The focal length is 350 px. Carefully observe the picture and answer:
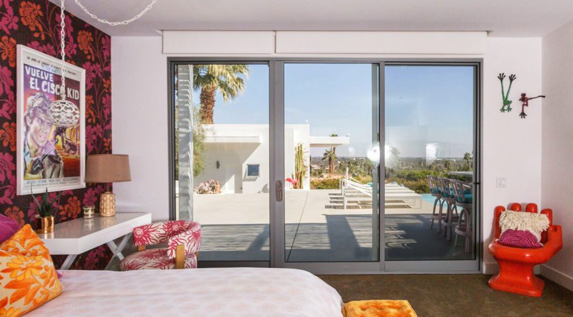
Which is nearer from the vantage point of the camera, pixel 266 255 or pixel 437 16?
pixel 437 16

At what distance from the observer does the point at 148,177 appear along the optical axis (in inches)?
146

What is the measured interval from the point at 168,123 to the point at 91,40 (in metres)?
1.06

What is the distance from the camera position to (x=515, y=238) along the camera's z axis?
325cm

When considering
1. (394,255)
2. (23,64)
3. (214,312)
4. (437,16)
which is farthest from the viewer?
(394,255)

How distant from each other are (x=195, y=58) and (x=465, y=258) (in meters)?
3.60

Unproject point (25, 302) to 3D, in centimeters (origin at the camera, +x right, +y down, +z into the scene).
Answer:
(-115, 63, 154)

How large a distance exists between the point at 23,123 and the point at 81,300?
1650mm

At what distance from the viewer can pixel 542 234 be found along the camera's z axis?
3365 mm

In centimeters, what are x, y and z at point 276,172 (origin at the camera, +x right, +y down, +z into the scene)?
(-11, 15, 371)

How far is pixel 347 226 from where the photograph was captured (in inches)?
150

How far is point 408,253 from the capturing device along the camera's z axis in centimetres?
379

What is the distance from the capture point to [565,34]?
3.37 metres

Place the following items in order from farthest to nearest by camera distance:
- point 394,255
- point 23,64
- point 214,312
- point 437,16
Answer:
point 394,255
point 437,16
point 23,64
point 214,312

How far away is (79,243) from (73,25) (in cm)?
199

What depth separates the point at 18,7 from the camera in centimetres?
256

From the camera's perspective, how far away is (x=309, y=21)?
3334mm

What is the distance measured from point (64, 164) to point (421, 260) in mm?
3611

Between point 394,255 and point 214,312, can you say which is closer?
point 214,312

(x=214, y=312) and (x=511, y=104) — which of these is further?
(x=511, y=104)

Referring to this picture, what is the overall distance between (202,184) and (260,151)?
0.72 metres

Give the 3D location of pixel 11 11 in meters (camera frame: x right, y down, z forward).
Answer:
(-1.96, -1.05, 2.50)

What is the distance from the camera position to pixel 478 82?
3729mm
